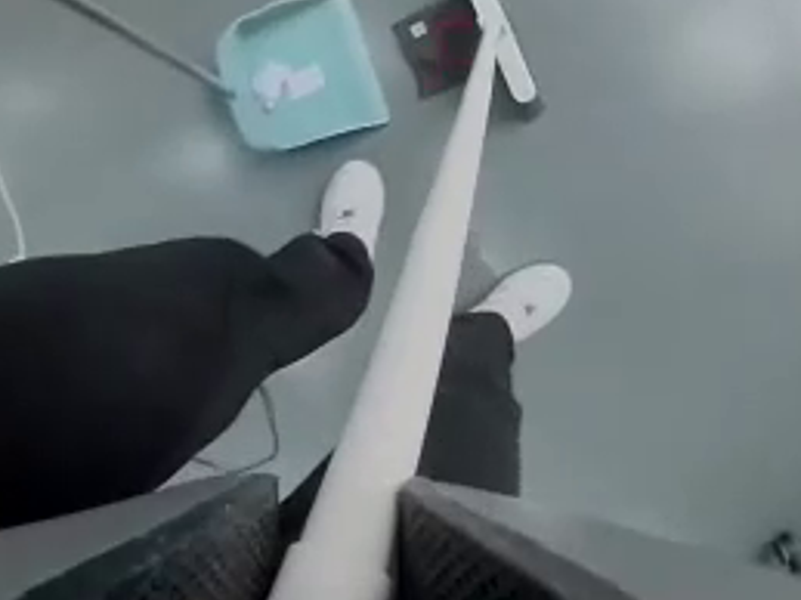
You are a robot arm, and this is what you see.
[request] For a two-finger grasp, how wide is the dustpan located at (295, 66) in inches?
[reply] Roughly 10.4 inches
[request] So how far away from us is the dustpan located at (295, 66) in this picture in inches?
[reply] Roughly 32.2 inches
